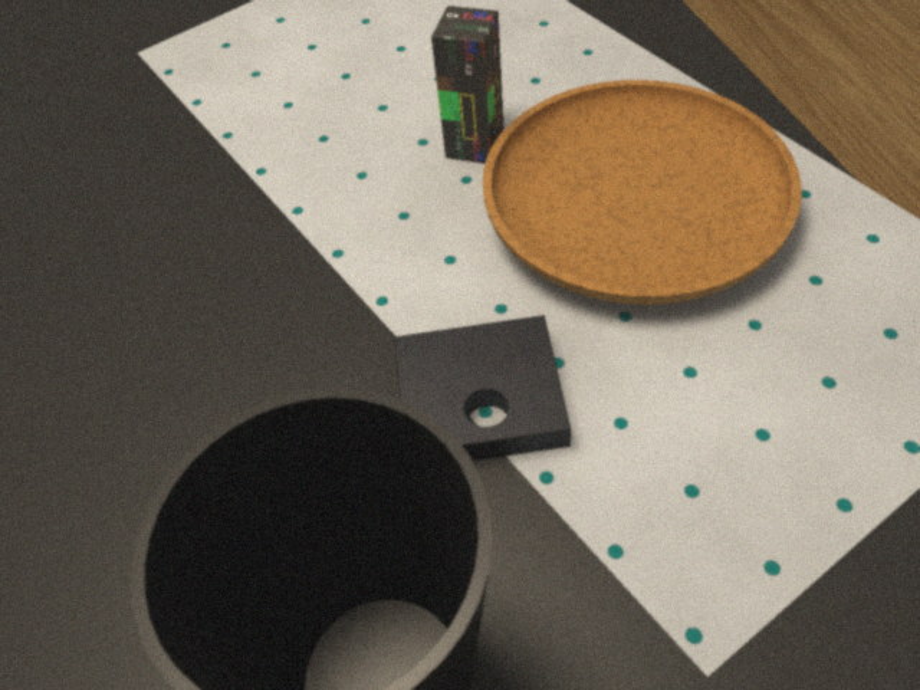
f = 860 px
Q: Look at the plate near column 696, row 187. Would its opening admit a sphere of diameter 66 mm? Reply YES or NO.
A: YES.
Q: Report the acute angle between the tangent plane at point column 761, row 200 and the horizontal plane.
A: 25 deg.
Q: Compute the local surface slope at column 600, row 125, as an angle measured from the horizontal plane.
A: 23 deg.
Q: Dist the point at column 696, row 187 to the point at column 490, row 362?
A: 141 mm.
